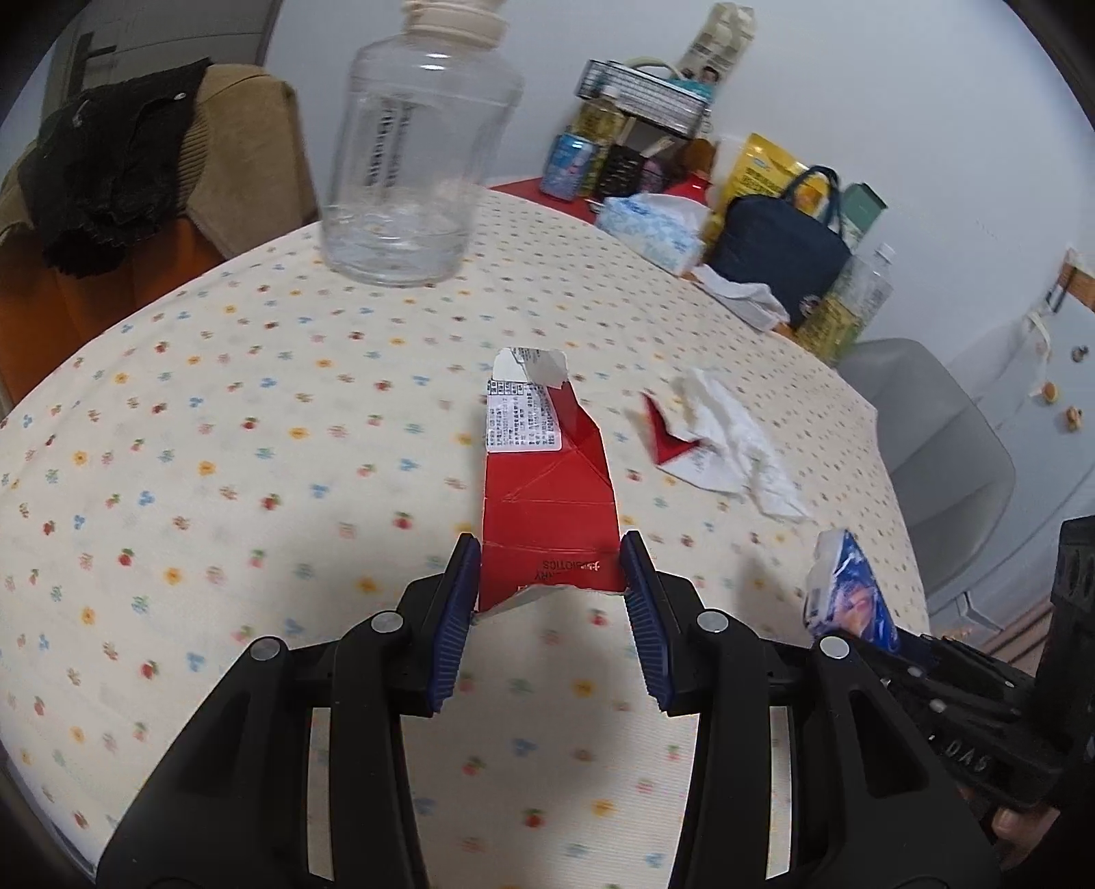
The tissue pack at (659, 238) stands 0.061 m high.
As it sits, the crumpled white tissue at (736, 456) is 0.025 m tall.
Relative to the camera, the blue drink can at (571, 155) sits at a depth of 0.554 m.
